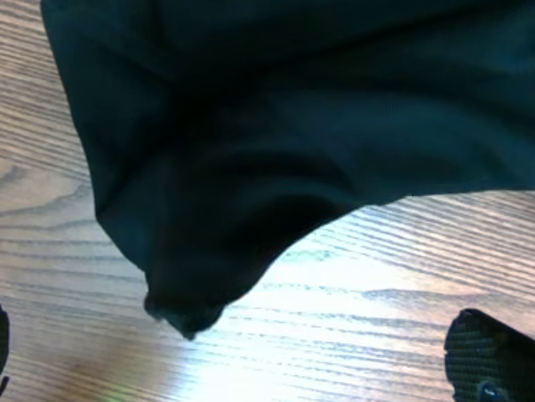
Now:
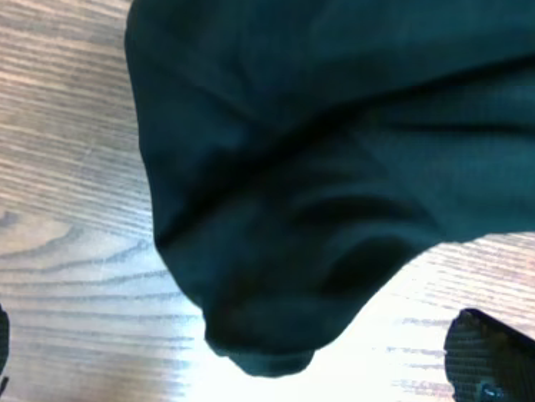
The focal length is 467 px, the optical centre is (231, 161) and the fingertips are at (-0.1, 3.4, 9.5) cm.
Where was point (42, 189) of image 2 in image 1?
[51, 144]
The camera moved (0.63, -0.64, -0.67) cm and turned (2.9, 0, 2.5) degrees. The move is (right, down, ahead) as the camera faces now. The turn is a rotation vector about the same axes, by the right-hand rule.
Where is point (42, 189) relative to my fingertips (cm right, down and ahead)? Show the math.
Match in image 1: (51, 144)
Lens distortion: small, but there's too little parallax to triangulate reliably
Estimated depth ≈ 20.3 cm
Right of the camera = (x - centre x) · depth / focal length = (42 - 231) · 20.3 / 467 = -8.2 cm
Down from the camera = (y - centre y) · depth / focal length = (189 - 161) · 20.3 / 467 = 1.2 cm
Offset = (right, down, depth) - fingertips = (-8.2, 1.2, 20.3) - (-0.1, 3.4, 9.5) = (-8.1, -2.2, 10.8) cm
Between the fingers? no
